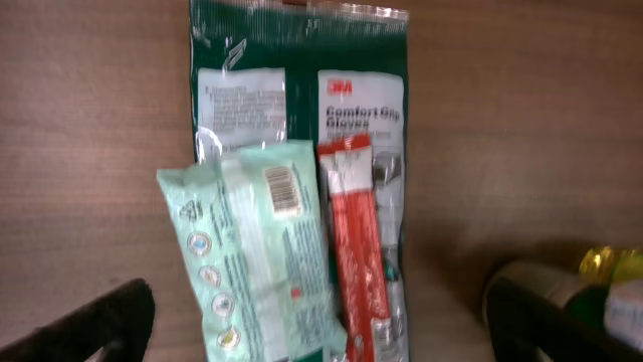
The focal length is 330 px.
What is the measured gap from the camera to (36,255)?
18.2cm

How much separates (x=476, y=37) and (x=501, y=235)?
14.9cm

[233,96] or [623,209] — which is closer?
[233,96]

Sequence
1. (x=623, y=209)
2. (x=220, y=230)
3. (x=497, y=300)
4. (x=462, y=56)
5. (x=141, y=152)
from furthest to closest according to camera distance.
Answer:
(x=623, y=209) > (x=462, y=56) > (x=141, y=152) > (x=220, y=230) > (x=497, y=300)

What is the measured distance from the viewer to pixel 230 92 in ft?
0.63

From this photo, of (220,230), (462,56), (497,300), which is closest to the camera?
(497,300)

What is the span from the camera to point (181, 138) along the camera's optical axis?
0.20m

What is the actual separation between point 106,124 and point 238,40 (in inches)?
3.57

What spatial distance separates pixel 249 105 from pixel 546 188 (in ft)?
0.76

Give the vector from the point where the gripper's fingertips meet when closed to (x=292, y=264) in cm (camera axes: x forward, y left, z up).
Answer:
(8.3, 1.5, -1.2)

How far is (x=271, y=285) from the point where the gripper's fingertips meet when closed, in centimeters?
8.8

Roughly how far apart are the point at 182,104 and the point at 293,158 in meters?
0.08

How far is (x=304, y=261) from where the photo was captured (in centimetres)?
18.0

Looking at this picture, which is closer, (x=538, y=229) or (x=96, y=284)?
(x=96, y=284)

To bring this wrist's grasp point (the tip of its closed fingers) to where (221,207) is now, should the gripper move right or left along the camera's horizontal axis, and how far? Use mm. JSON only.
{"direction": "left", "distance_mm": 52}

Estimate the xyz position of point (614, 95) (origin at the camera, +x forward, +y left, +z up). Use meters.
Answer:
(0.266, -0.240, 0.071)

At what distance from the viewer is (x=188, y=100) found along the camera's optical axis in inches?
7.72

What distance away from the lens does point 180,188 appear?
16.9 centimetres

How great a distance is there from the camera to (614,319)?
0.16m

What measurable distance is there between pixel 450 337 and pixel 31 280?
0.27 metres

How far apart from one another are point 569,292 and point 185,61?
0.887ft

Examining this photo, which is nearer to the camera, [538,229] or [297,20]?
[297,20]

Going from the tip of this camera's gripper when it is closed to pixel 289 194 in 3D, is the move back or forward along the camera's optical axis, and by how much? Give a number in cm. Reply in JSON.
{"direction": "forward", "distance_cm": 8.3}

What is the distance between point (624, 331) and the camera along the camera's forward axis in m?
0.15

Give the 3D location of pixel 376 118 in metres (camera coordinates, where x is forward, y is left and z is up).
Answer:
(0.206, -0.034, 0.040)

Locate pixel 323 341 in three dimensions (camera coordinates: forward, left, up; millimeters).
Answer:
(182, 0, -89)

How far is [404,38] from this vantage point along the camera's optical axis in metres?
0.22
